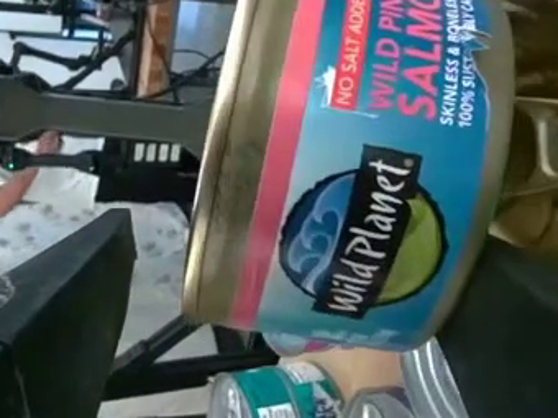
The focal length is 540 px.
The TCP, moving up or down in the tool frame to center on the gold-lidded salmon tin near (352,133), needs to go 1.2 in up.
